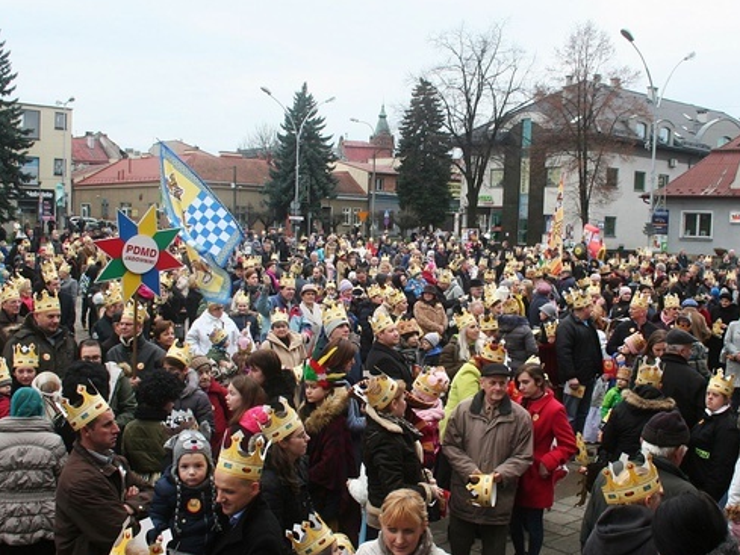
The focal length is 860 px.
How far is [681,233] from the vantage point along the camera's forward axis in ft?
165

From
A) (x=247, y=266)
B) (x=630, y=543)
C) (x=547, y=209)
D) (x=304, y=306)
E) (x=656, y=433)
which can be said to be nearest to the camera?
(x=630, y=543)

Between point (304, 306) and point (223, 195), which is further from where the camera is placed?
point (223, 195)

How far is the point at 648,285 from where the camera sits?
16.3 meters

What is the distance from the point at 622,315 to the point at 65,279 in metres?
9.37

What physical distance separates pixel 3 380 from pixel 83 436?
9.86 ft

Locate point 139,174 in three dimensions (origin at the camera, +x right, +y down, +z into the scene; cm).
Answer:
(-2107, -943, 8068)

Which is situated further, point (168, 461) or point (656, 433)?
point (168, 461)

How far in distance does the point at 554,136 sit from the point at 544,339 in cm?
4019

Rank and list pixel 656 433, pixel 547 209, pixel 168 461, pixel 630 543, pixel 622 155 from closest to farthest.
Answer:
pixel 630 543, pixel 656 433, pixel 168 461, pixel 622 155, pixel 547 209

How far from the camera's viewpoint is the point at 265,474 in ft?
15.8

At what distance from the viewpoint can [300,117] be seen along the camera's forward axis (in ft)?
206

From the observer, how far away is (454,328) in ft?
43.1

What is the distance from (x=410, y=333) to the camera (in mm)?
9524

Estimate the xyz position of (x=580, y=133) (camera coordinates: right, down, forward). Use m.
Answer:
(11.39, -7.78, 46.49)

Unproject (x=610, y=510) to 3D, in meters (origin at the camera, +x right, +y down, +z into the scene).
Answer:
(1.13, 1.10, 4.01)

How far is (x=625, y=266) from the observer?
22.2 metres

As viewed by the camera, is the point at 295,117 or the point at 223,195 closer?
the point at 295,117

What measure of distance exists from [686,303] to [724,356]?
1.32 metres

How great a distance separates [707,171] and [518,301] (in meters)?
42.7

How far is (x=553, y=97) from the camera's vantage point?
48.1m

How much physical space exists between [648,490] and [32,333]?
6.53 meters

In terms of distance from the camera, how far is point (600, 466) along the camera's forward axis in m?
6.71
